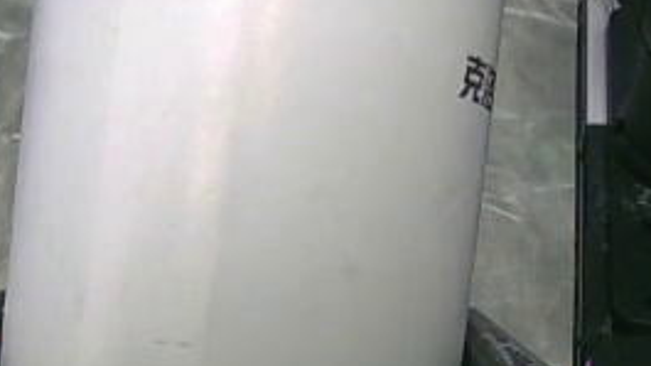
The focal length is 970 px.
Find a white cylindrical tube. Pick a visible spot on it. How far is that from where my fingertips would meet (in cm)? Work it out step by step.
Where the fingertips would meet: at (238, 324), depth ≈ 14.9 cm
White cylindrical tube: at (266, 50), depth ≈ 10.0 cm
Ahead = object depth − fingertip depth = 10.0 − 14.9 = -4.9 cm
Right of the fingertips ≈ 0.5 cm
Down from the fingertips ≈ -3.4 cm
Distance = √(ahead² + right² + down²) = √((-4.9)² + 0.5² + (-3.4)²) = 6.0 cm
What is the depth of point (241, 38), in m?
0.100
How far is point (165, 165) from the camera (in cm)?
10.1
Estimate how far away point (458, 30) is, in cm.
11.0
